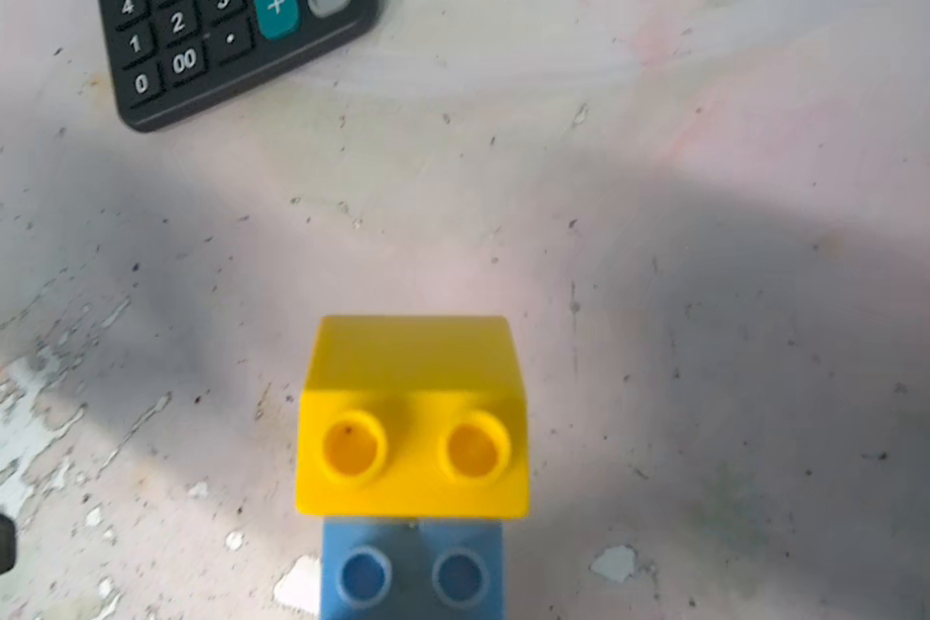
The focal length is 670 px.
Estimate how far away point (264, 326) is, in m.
0.255
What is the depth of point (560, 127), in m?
0.234
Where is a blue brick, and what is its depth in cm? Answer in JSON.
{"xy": [427, 553], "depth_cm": 9.6}
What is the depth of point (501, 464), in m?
0.089
